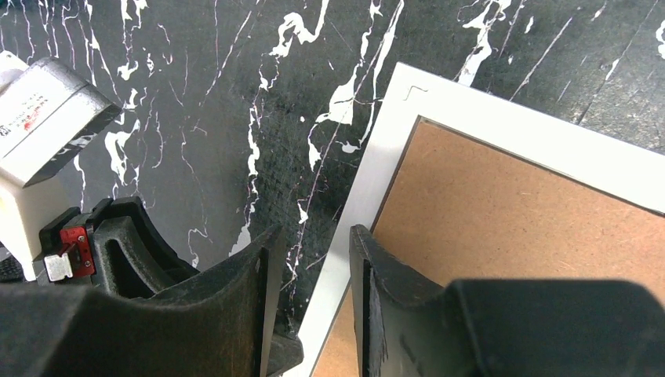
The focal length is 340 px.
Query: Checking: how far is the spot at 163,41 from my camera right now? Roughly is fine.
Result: The depth is 20 centimetres.
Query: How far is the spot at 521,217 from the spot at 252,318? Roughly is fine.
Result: 10 centimetres
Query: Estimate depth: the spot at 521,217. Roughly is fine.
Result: 12 centimetres, roughly.
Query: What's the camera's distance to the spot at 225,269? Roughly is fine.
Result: It's 9 centimetres away.
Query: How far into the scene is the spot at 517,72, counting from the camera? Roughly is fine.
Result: The camera is 12 centimetres from the spot at 517,72.
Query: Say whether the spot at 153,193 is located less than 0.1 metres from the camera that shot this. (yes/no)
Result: No
